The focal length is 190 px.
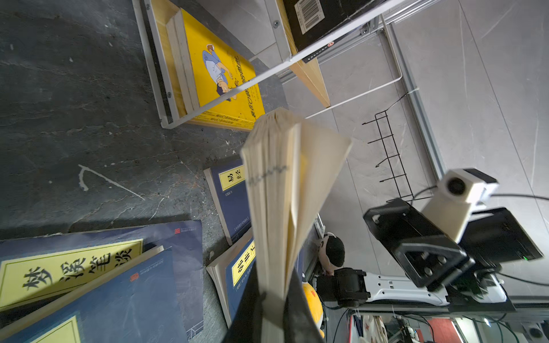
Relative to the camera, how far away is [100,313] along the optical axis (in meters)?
0.155

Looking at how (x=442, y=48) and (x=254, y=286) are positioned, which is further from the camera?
(x=442, y=48)

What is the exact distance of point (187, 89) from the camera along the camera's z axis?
0.279m

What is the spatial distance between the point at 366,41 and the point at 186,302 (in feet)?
3.224

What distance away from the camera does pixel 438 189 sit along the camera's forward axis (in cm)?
26.0

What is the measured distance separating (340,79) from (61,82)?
2.878 feet

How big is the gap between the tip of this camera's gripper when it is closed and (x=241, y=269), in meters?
0.251

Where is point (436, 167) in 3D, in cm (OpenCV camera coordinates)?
(58.7, 1.6, 69.6)

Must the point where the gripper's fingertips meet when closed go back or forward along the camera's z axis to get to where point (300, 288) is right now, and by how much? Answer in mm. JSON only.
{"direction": "back", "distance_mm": 22}

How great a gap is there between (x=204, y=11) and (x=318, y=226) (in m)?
0.748

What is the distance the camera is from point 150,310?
189mm

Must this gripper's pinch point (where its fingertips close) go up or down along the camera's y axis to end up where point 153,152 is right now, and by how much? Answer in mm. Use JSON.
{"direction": "up", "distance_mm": 64}

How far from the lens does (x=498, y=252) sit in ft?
0.835

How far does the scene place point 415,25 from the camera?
730 millimetres

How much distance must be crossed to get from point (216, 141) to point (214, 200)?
0.373 ft

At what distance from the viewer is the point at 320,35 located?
0.720 ft

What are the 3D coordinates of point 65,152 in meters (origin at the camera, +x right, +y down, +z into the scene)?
(-0.200, -0.009, 0.183)

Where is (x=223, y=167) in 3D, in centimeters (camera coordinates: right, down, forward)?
(-9.5, 0.8, 36.0)

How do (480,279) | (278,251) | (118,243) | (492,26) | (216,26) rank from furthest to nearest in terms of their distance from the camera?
(492,26) → (216,26) → (480,279) → (118,243) → (278,251)

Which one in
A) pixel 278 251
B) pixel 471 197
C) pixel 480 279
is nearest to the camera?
pixel 278 251

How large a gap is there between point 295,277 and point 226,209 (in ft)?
0.911

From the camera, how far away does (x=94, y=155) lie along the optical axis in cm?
20.3

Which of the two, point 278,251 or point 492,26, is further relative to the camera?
point 492,26

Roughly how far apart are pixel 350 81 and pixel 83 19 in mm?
846

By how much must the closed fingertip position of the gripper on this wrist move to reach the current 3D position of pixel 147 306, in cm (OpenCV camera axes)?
(-12.3, 8.0, 9.2)

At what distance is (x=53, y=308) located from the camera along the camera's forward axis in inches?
5.33

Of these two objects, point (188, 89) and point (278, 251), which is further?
point (188, 89)
